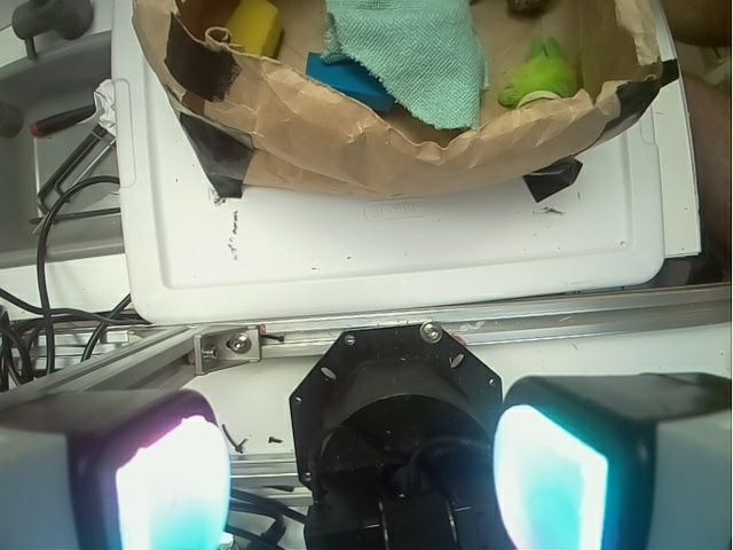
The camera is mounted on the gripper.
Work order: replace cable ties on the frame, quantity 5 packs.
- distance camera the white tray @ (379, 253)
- 259mm
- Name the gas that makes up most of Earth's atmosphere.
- Nitrogen makes up most of Earth's atmosphere.
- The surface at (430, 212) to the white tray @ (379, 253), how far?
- 44mm
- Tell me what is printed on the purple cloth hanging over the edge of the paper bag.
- The cloth over the edge of the paper bag is light teal green, not purple, and no print is visible on it.
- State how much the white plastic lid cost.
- I can't tell what the lid cost from a photo.
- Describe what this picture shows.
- A brown paper bag holding a teal cloth, a blue object, a yellow object and a bright green toy-like item sits on a white plastic lid, with a black mechanical mount and two brightly lit gripper fingers in the foreground.
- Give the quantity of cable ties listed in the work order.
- The work order lists 5 packs of cable ties.
